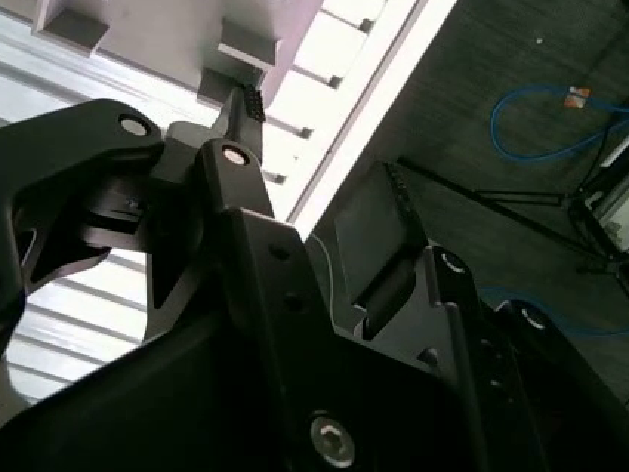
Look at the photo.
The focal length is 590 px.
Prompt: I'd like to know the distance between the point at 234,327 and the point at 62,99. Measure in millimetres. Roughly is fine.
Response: 334 mm.

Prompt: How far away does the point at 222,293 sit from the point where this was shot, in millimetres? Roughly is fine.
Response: 88 mm.

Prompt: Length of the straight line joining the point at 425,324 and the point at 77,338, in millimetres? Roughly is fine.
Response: 449 mm.

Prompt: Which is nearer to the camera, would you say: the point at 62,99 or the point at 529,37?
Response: The point at 62,99.

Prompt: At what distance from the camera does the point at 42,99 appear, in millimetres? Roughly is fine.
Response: 360 mm.

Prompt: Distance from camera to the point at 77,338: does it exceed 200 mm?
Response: Yes.

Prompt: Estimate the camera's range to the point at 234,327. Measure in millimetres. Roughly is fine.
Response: 81 mm.

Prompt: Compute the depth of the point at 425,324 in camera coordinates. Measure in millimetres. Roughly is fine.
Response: 109 mm.

